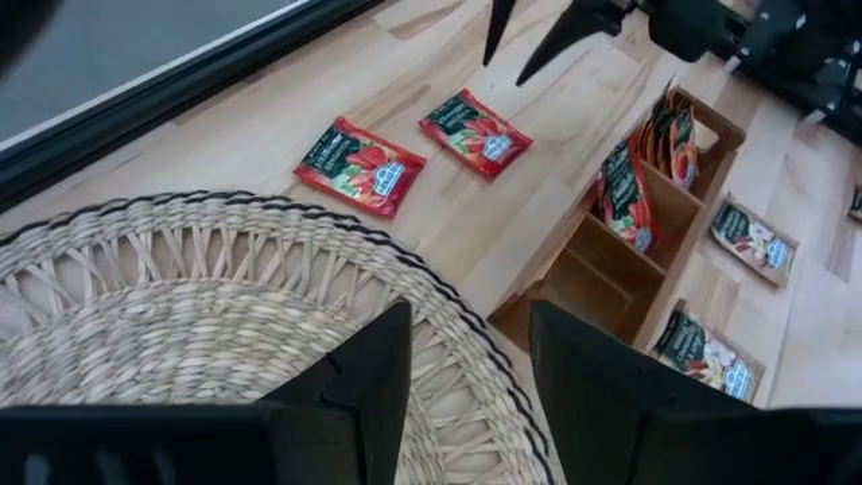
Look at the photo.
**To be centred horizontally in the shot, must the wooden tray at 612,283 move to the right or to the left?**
Left.

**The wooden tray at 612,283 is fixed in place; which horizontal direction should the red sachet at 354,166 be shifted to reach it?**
Right.

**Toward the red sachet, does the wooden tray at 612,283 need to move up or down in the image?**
Up.

